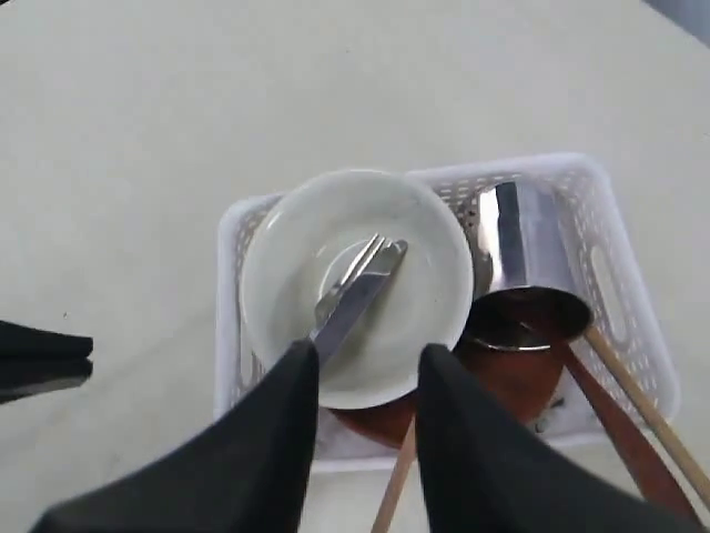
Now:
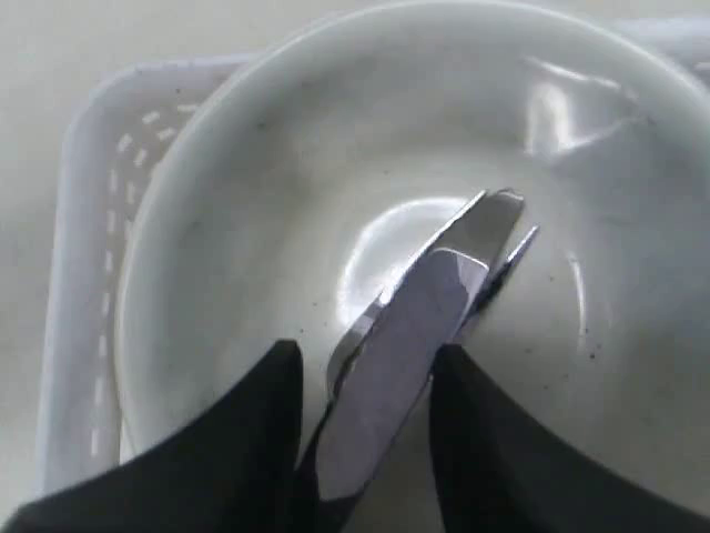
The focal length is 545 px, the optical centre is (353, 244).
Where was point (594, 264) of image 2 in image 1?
[432, 263]
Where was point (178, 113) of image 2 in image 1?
[259, 216]
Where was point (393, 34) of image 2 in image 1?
[340, 180]
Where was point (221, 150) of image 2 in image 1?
[278, 227]
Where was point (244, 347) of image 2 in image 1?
[290, 310]
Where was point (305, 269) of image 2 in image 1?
[314, 278]
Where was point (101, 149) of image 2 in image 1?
[232, 231]
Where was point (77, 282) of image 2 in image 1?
[227, 279]
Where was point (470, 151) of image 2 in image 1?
[380, 222]
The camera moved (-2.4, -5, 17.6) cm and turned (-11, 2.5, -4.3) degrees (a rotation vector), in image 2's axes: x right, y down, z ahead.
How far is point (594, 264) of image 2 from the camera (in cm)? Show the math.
In image 1: (432, 263)
Lens distortion: small
With the camera's turn undone = (432, 263) rotated by (11, -2.5, 4.3) degrees = (411, 163)
Shift in x = 411 − 594 = -183 px
Pixels from centre = 411 − 353 = 58 px
Depth = (focal length × move right − pixels from centre × move ahead) ÷ shift = (545 × (-2.4) − 58 × 17.6) ÷ (-183) = (-1308 − 1020.8) ÷ (-183) = -2328.8 ÷ (-183) = 12.7 cm
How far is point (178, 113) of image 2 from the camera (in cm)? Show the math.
In image 1: (259, 216)
Lens distortion: small
With the camera's turn undone = (259, 216) rotated by (11, -2.5, 4.3) degrees = (238, 100)
Shift in x = 238 − 178 = 60 px
Pixels from centre = 238 − 353 = -115 px
Depth = (focal length × move right − pixels from centre × move ahead) ÷ shift = (545 × (-2.4) − (-115) × 17.6) ÷ 60 = (-1308 − (-2024)) ÷ 60 = 716 ÷ 60 = 11.9 cm
